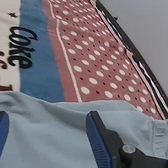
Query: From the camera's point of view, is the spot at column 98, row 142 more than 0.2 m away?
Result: no
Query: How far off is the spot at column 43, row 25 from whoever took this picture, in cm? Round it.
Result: around 44 cm
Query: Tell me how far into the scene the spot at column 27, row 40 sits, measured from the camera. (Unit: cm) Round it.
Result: around 37 cm
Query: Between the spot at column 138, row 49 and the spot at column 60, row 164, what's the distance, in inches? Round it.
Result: around 80 in
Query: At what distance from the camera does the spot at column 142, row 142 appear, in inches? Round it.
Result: around 12 in
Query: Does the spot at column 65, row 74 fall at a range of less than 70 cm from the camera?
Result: yes
